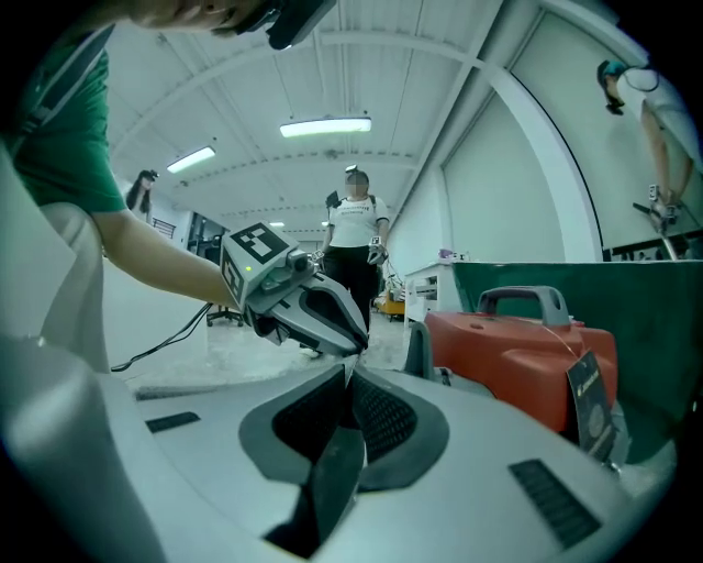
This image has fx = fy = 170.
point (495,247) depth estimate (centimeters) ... 131
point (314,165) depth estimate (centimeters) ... 254
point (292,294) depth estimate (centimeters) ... 19
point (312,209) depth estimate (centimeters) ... 453
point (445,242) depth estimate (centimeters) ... 209
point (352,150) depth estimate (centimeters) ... 235
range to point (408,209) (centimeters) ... 355
